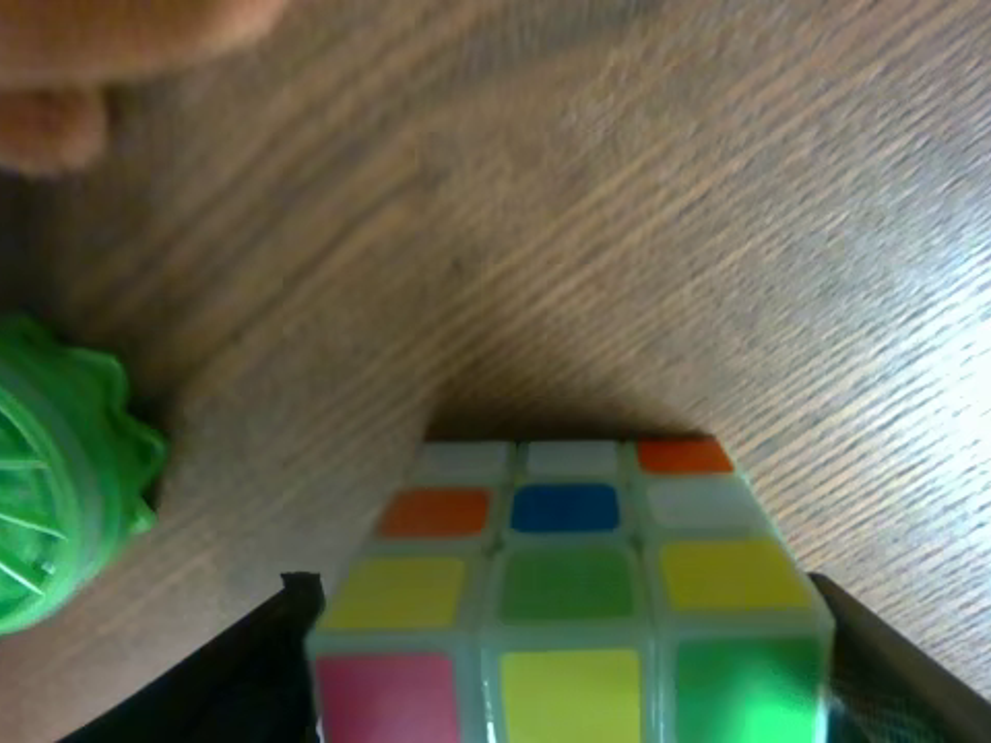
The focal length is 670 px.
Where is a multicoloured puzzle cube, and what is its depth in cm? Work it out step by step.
Position in the image: (577, 601)
Edges: (335, 591), (814, 591)
Size in the image = 814 - 335 = 479 px
Physical size ≈ 5.4 cm
Distance from the camera = focal length × physical size / size in the image = 670 × 5.4 / 479 = 7.6 cm
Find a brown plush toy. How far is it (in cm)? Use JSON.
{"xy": [13, 62], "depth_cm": 10.4}
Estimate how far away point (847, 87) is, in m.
0.107
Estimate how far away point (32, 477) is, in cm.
10.1
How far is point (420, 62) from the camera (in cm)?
10.8
